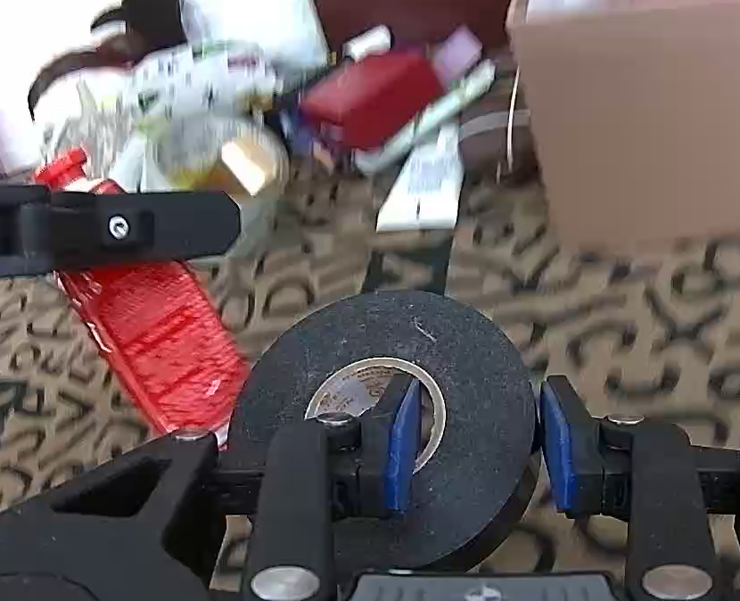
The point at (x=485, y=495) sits 12.1 centimetres from the camera.
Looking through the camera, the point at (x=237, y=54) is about 46.8 centimetres away.
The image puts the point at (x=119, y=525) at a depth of 7.0 centimetres.
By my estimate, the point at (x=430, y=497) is 12.4 centimetres from the camera.
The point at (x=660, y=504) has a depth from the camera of 7.1 centimetres.
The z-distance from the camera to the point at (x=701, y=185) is 26.1 centimetres.
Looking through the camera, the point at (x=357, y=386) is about 14.6 centimetres away.
